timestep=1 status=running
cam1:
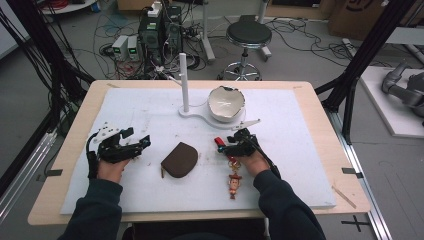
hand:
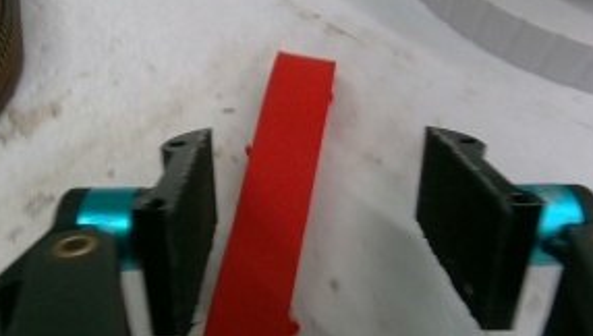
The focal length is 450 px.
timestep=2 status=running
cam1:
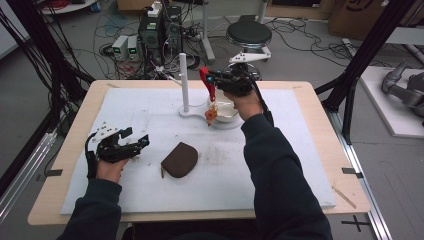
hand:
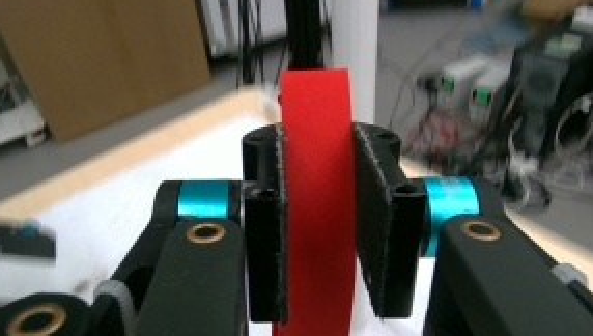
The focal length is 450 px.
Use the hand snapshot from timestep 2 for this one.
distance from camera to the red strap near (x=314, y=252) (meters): 0.11
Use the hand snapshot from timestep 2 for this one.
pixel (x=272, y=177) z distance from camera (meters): 0.09
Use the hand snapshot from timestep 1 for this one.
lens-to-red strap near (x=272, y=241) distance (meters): 0.08
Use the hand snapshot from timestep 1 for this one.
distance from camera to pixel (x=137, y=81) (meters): 0.14
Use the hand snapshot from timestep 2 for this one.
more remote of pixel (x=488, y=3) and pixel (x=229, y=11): pixel (x=488, y=3)
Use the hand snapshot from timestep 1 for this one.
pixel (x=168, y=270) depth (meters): 0.06
